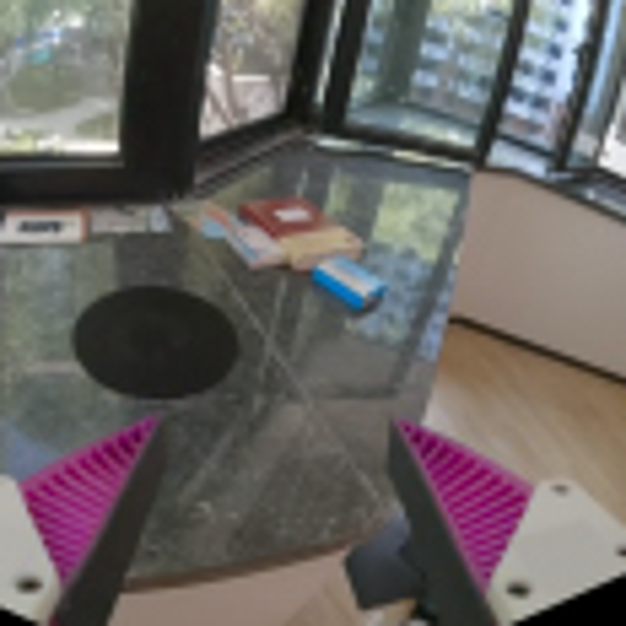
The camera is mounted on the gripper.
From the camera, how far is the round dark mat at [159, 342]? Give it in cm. 58.9 centimeters
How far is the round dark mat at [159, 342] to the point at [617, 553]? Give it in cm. 57.9 centimeters
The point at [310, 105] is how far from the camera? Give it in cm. 141.9 centimeters
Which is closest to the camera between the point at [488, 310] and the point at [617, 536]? the point at [617, 536]
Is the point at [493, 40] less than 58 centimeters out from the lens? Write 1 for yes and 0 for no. 0
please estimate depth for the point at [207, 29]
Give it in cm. 72.2 centimeters
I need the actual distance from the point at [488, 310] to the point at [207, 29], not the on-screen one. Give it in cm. 194.8 centimeters
